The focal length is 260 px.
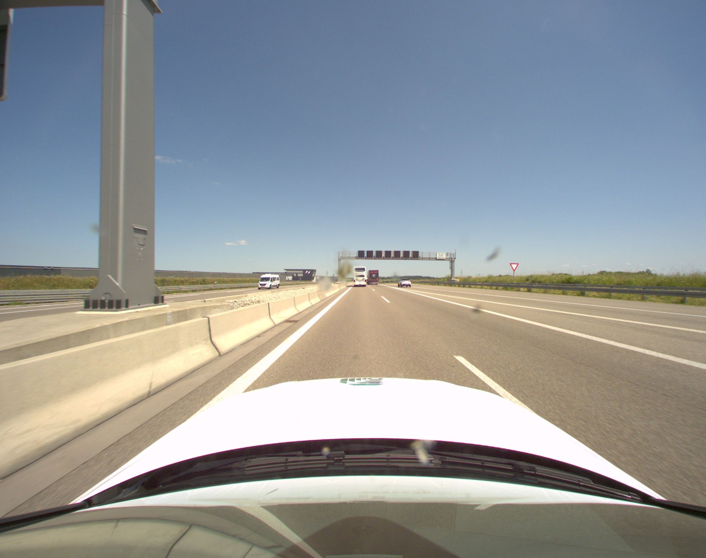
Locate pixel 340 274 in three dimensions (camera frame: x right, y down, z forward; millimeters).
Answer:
(-3557, -660, 54611)

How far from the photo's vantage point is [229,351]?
5.59 m

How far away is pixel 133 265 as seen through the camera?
473cm

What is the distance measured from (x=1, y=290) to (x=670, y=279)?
46.6 m

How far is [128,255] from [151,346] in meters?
1.89

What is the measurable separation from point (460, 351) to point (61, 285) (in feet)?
109

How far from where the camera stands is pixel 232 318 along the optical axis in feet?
21.0

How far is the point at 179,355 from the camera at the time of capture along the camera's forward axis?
175 inches

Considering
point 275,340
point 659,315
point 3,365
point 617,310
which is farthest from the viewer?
point 617,310

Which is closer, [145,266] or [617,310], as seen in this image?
[145,266]

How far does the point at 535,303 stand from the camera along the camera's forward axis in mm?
14397

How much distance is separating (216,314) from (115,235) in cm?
265

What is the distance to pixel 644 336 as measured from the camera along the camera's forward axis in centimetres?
635

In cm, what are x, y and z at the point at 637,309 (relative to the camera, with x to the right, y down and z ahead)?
(1224, 136, 1158)

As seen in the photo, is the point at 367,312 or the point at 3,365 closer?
the point at 3,365

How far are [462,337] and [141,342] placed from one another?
639 centimetres

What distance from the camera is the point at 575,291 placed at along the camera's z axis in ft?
70.9

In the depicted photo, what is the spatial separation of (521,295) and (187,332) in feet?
75.9

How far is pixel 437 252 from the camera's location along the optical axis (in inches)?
2117

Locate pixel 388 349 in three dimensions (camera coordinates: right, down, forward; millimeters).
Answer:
(645, 1517, 5631)

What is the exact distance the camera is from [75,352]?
2.89 metres

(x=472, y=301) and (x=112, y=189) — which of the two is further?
(x=472, y=301)

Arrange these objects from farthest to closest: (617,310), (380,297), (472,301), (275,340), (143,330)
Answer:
(380,297) → (472,301) → (617,310) → (275,340) → (143,330)
